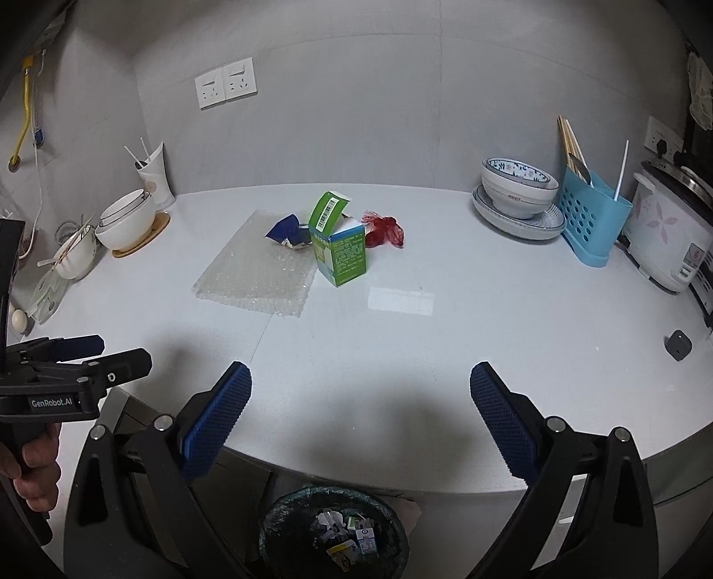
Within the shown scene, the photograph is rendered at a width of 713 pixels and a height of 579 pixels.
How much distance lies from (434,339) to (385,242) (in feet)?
0.61

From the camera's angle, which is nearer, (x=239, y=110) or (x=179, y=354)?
(x=179, y=354)

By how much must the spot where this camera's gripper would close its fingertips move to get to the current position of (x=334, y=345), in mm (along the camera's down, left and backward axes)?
(22, 31, -158)

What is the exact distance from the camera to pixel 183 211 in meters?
0.57

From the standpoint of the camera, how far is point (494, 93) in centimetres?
37.6

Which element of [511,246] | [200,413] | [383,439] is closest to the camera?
[200,413]

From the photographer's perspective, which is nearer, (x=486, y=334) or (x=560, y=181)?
(x=486, y=334)

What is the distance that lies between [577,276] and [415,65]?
46.7 centimetres

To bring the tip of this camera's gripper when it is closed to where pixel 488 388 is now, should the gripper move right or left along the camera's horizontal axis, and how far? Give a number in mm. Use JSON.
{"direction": "right", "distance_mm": 47}

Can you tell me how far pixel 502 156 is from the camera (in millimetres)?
464

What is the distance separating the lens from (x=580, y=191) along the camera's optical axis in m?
0.35

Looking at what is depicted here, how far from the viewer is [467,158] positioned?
1.604 feet

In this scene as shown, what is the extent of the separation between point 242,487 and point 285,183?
0.85m

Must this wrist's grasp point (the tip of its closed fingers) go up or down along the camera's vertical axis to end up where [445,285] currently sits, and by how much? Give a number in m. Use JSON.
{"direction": "up", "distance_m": 0.043}

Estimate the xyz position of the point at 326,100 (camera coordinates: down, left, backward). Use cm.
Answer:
(-37.9, 7.4, -45.2)

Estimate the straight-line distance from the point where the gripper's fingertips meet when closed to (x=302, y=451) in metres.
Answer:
0.14

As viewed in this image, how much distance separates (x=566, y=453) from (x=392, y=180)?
0.58 meters

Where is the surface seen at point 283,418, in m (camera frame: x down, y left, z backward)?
(0.120, 0.075, -0.229)

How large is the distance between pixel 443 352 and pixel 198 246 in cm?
45.2

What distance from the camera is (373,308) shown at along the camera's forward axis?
323 mm

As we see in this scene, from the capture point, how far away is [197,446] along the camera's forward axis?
6.0 centimetres

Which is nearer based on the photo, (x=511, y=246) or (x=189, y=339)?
(x=189, y=339)

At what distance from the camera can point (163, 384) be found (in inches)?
9.75

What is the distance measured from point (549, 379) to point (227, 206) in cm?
66.4

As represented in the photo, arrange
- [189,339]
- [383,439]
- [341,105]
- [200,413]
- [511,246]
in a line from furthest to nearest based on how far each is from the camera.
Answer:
[341,105] → [511,246] → [189,339] → [383,439] → [200,413]

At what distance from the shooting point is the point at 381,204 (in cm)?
50.5

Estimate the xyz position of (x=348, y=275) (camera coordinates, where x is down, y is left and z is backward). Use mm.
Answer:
(-20, 19, -350)
